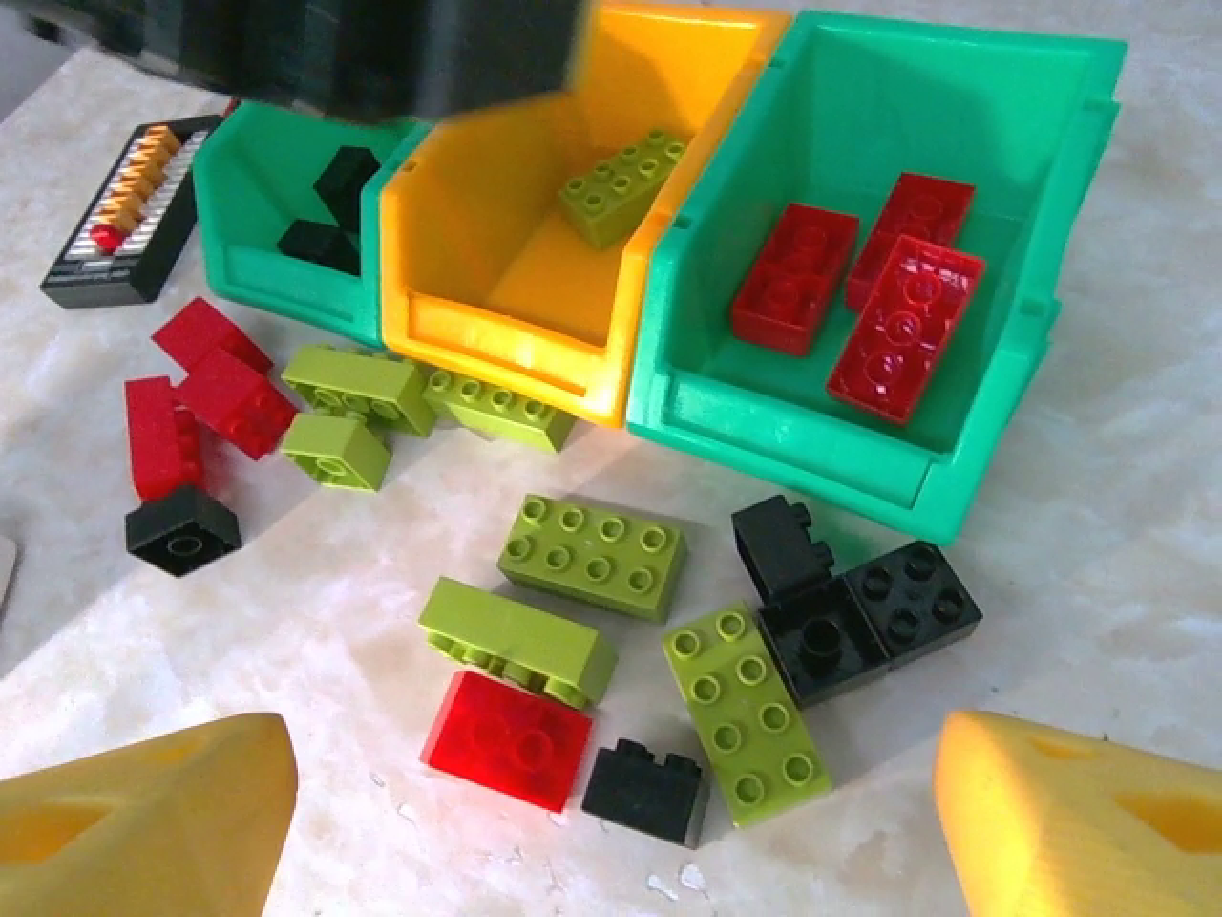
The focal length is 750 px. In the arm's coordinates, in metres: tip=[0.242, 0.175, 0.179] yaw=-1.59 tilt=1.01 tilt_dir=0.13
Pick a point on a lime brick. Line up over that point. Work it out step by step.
Lime brick: at (766, 763)
Spot straight below the gripper: (735, 849)
Error right in the image ≈ 0.013 m
Error up in the image ≈ 0.021 m
Image right, in the arm's axes = (cos(yaw), sin(yaw)) = (cos(-1.59), sin(-1.59)) = (-0.019, -1.000)
Image up, in the arm's axes = (-sin(yaw), cos(yaw)) = (1.000, -0.019)
Move = error right · image right + error up · image up = 0.013 · (-0.019, -1.000) + 0.021 · (1.000, -0.019) = (0.021, -0.013) m
Goal = tip + move = (0.242, 0.175) + (0.021, -0.013) = (0.263, 0.162) m
Length of the move = √(0.021² + (-0.013)²) = 0.025 m
Lined up to begin with (within 0.02 m)? 0.025 ≥ 0.02, so no
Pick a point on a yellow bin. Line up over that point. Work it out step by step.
Yellow bin: at (478, 209)
Spot straight below the gripper: (735, 849)
Error right in the image ≈ -0.088 m
Error up in the image ≈ 0.258 m
Image right, in the arm's axes = (cos(yaw), sin(yaw)) = (cos(-1.59), sin(-1.59)) = (-0.019, -1.000)
Image up, in the arm's axes = (-sin(yaw), cos(yaw)) = (1.000, -0.019)
Move = error right · image right + error up · image up = -0.088 · (-0.019, -1.000) + 0.258 · (1.000, -0.019) = (0.260, 0.083) m
Goal = tip + move = (0.242, 0.175) + (0.260, 0.083) = (0.502, 0.258) m
Length of the move = √(0.260² + 0.083²) = 0.273 m
Lined up to begin with (within 0.02 m)? 0.273 ≥ 0.02, so no
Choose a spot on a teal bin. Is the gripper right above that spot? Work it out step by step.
Teal bin: at (863, 100)
Spot straight below the gripper: (735, 849)
Error right in the image ≈ 0.084 m
Error up in the image ≈ 0.272 m
Image right, in the arm's axes = (cos(yaw), sin(yaw)) = (cos(-1.59), sin(-1.59)) = (-0.019, -1.000)
Image up, in the arm's axes = (-sin(yaw), cos(yaw)) = (1.000, -0.019)
Move = error right · image right + error up · image up = 0.084 · (-0.019, -1.000) + 0.272 · (1.000, -0.019) = (0.270, -0.089) m
Goal = tip + move = (0.242, 0.175) + (0.270, -0.089) = (0.512, 0.086) m
Length of the move = √(0.270² + (-0.089)²) = 0.284 m
Lined up (within 0.02 m)? 0.284 ≥ 0.02, so no
